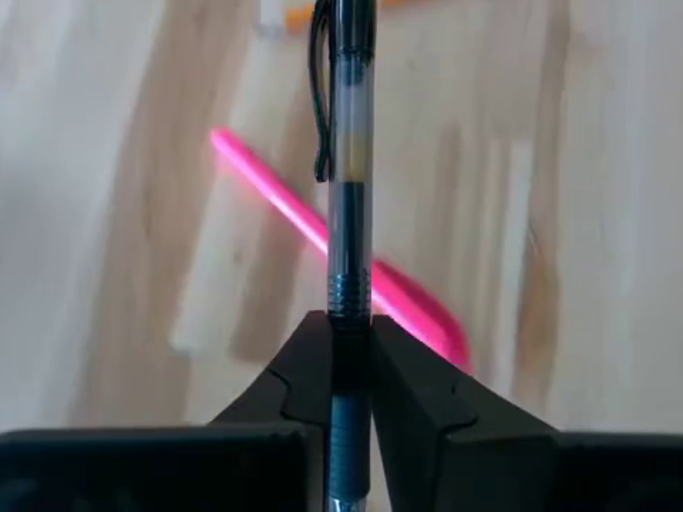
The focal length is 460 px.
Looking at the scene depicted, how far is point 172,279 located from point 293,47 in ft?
0.389

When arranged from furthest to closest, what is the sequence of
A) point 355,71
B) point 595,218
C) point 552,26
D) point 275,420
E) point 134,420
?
1. point 552,26
2. point 595,218
3. point 134,420
4. point 355,71
5. point 275,420

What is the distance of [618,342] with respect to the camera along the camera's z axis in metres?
0.183

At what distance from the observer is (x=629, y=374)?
180mm

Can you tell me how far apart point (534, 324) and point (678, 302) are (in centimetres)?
5.8

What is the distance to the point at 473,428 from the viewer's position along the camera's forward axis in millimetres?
59

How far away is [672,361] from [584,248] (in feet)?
0.175

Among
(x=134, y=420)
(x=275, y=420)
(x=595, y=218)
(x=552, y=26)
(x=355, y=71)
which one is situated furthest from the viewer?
(x=552, y=26)

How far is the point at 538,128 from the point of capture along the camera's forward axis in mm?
205

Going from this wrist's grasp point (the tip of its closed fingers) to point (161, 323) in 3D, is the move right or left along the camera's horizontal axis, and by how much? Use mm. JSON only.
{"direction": "left", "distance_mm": 76}

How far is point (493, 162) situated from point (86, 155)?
0.579 feet

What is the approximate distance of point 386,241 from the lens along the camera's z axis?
0.624 ft

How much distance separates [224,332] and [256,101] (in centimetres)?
10.2

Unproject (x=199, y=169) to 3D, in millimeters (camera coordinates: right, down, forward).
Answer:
(-61, -37, 196)

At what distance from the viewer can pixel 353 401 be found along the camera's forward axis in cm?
9.3

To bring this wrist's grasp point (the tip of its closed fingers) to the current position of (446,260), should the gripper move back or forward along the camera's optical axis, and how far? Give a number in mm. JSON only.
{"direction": "forward", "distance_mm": 79}

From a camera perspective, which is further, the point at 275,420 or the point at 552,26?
the point at 552,26

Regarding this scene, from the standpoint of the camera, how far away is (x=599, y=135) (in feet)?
0.670

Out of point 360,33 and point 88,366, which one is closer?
point 360,33

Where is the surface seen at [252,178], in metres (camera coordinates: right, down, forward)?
(-0.037, -0.032, 0.190)

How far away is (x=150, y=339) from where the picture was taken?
17.8 centimetres

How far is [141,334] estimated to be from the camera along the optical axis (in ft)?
0.584

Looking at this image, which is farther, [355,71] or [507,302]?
[507,302]

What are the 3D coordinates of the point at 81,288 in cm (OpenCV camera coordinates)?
(-10.6, 1.3, 18.2)

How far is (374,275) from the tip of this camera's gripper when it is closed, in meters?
0.075

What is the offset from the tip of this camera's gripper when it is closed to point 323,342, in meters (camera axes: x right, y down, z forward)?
(-0.008, -0.004, -0.021)

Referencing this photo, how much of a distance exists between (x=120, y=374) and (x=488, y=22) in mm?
223
